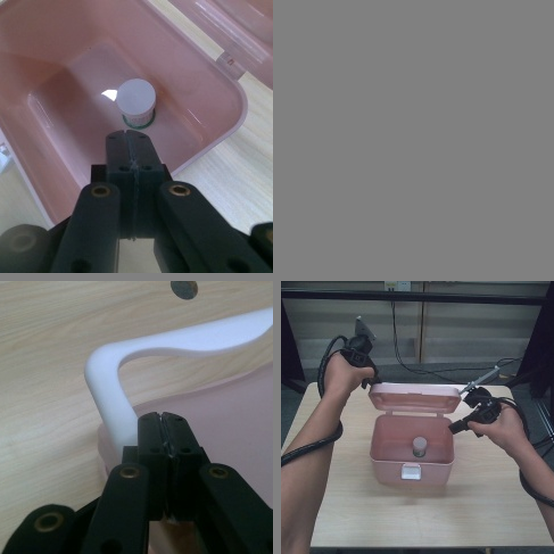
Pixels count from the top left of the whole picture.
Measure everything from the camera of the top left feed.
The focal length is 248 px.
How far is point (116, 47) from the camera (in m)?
0.34
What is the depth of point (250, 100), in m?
0.28
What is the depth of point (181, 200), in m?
0.07
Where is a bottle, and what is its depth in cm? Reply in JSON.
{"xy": [136, 101], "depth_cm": 25.1}
